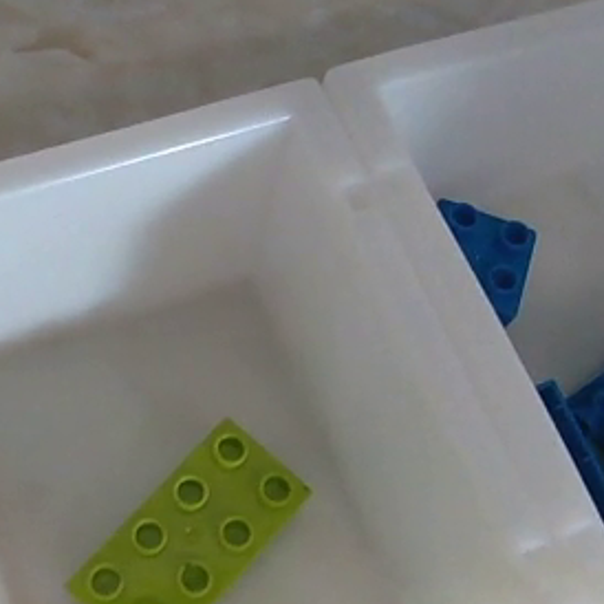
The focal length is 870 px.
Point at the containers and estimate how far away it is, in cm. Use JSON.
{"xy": [349, 126], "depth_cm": 20.3}
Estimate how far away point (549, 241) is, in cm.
28.4
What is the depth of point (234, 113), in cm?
20.4
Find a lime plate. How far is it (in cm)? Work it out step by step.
Position in the image: (188, 541)
Edges: (145, 503), (234, 582)
Size in pixels = √((234 − 145)² + (582 − 503)²) = 119 px
Physical size ≈ 3.1 cm
Depth = focal length × physical size / size in pixels = 870 × 3.1 / 119 = 22.7 cm
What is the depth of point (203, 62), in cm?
30.6
